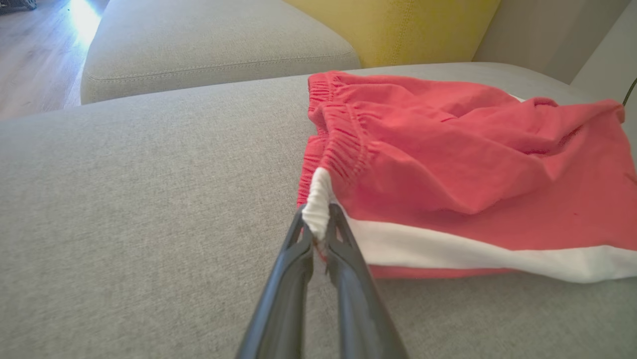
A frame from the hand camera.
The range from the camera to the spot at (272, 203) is 0.157m.
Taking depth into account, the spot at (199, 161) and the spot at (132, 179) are 0.044m apart.
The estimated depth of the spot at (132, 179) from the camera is 0.162m.
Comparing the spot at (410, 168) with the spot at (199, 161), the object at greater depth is the spot at (199, 161).
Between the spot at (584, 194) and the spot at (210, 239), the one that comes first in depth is the spot at (210, 239).
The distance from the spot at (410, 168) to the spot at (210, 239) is 0.118m.
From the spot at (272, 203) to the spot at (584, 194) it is 0.228m.
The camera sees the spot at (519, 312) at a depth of 0.128m.
